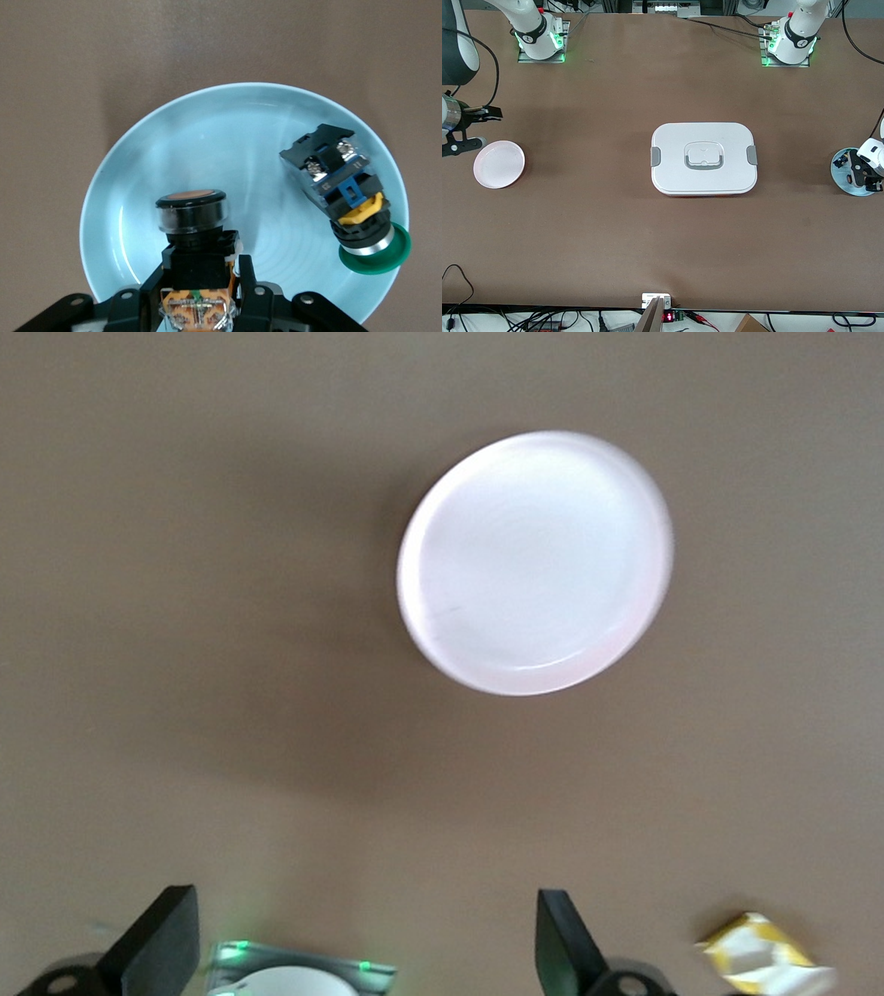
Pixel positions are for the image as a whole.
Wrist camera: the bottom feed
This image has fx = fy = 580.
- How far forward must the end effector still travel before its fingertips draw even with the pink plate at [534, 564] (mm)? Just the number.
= 262
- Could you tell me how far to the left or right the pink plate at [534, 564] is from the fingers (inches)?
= right by 4.0
